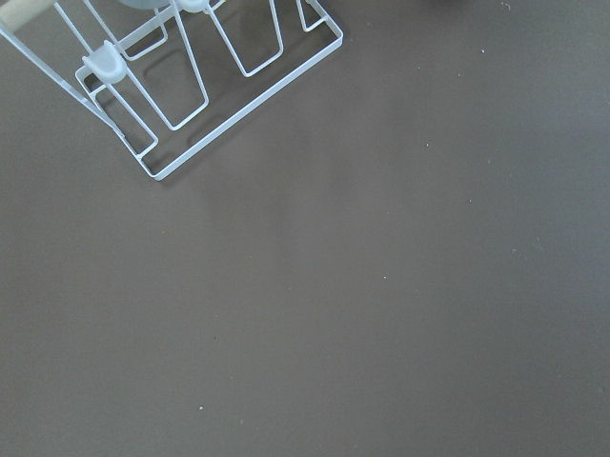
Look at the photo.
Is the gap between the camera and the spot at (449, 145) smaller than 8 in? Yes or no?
no
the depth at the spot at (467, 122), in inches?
It's about 16.6 in away.
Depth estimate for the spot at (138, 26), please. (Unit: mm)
The camera is 436 mm from the spot at (138, 26).
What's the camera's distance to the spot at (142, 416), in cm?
It's roughly 39.3 cm from the lens.
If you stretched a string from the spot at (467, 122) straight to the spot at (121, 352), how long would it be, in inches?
Just about 15.2 in.
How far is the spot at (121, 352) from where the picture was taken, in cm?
It's roughly 40.0 cm from the lens.
